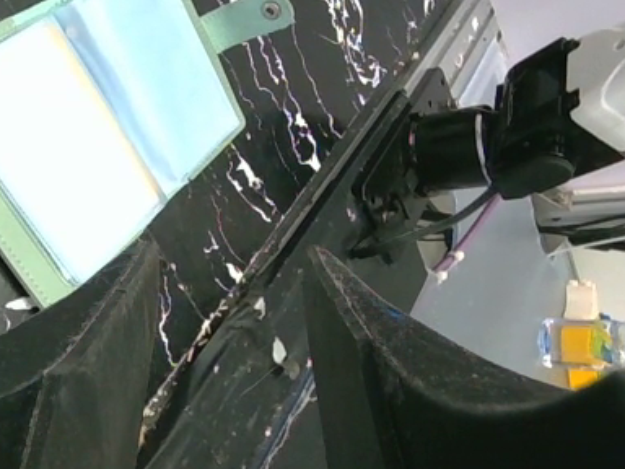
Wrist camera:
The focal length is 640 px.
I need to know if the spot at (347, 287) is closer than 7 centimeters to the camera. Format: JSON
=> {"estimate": false}
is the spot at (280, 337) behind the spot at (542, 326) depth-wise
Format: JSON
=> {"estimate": false}
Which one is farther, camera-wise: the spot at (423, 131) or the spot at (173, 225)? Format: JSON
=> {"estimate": "spot at (423, 131)"}
